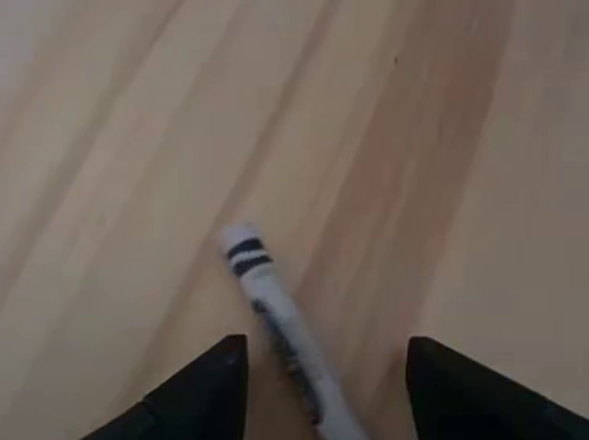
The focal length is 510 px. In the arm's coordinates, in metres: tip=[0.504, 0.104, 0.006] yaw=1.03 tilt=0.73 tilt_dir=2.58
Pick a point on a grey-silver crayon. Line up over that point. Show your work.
Grey-silver crayon: pixel (302, 379)
Going straight down, the gripper lands at: (336, 363)
Error right in the image ≈ -0.007 m
Error up in the image ≈ -0.004 m
Image right, in the arm's axes = (cos(yaw), sin(yaw)) = (cos(1.03), sin(1.03)) = (0.515, 0.857)
Image up, in the arm's axes = (-sin(yaw), cos(yaw)) = (-0.857, 0.515)
Move = error right * image right + error up * image up = -0.007 * (0.515, 0.857) + (-0.004) * (-0.857, 0.515) = (0.000, -0.008) m
New position = tip + move = (0.504, 0.104) + (0.000, -0.008) = (0.504, 0.096) m
Length of the move = sqrt(0.000^2 + (-0.008)^2) = 0.008 m
Lined up before the move (within 0.02 m)? 0.008 < 0.02, so yes
